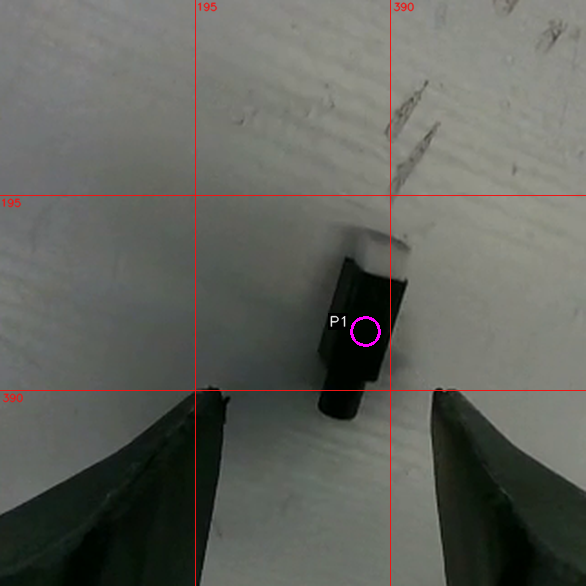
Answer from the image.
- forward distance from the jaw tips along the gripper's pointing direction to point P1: 10 millimeters
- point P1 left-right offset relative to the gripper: 6 millimeters right
